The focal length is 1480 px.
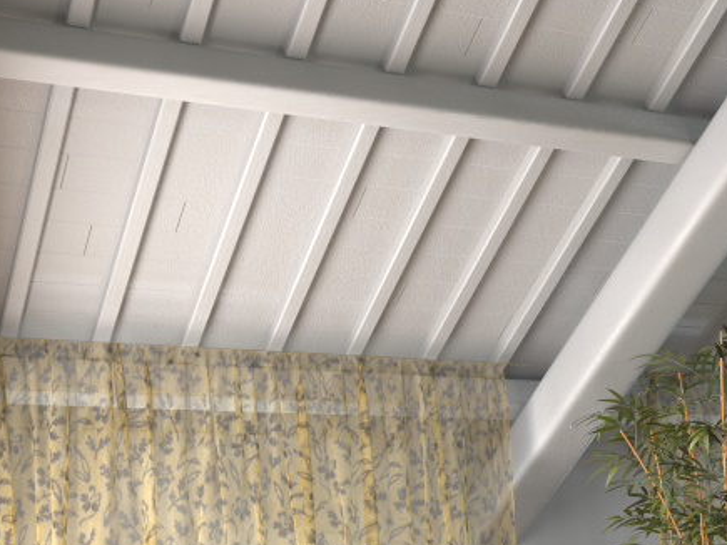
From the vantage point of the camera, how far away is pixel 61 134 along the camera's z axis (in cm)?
622

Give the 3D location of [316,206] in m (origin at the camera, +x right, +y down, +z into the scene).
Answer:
(-0.21, -0.30, 6.91)

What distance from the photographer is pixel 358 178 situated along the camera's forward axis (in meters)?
6.81

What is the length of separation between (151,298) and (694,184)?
102 inches

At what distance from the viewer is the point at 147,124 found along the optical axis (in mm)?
6349

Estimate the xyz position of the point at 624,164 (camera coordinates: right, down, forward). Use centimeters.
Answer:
(123, -51, 697)

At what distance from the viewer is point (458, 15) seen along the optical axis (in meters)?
6.19

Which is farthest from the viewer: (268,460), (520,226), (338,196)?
(268,460)

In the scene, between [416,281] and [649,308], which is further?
[416,281]

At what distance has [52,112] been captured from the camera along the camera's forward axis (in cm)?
612

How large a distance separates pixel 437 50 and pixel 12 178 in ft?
6.07

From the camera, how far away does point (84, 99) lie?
6.19 metres

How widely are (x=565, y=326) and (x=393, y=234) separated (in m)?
1.35

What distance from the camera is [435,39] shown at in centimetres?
627

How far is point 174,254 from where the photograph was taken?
6986 mm

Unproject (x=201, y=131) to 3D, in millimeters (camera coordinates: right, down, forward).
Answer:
(-673, -587, 6430)

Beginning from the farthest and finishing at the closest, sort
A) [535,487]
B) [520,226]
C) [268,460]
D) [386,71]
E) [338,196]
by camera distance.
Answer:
[268,460], [535,487], [520,226], [338,196], [386,71]

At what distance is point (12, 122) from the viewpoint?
6216 mm

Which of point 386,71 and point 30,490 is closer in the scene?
point 386,71

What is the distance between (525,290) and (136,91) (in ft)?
8.56

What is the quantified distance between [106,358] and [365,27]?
864 cm

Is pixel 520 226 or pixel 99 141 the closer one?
pixel 99 141

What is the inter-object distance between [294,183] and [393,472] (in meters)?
6.79
